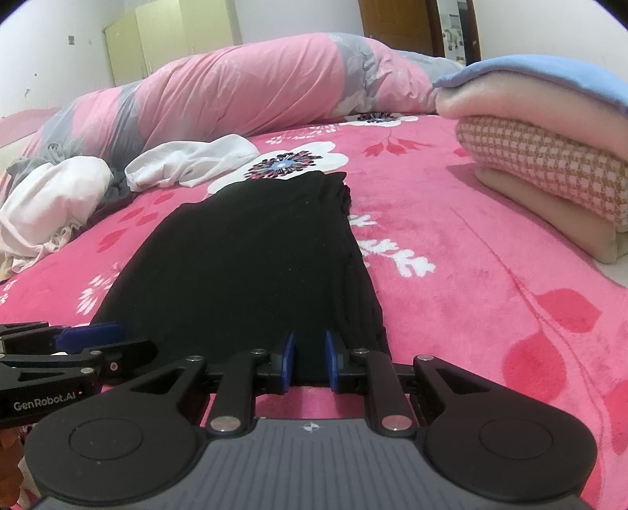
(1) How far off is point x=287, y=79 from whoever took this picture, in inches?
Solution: 24.4 inches.
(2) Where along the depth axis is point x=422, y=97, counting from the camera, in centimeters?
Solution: 72.8 centimeters.
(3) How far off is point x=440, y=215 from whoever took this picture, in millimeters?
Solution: 263 millimeters.
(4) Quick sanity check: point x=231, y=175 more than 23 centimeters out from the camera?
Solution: Yes.
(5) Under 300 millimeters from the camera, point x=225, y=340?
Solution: Yes.
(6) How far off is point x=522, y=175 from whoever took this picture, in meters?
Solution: 0.236 meters.
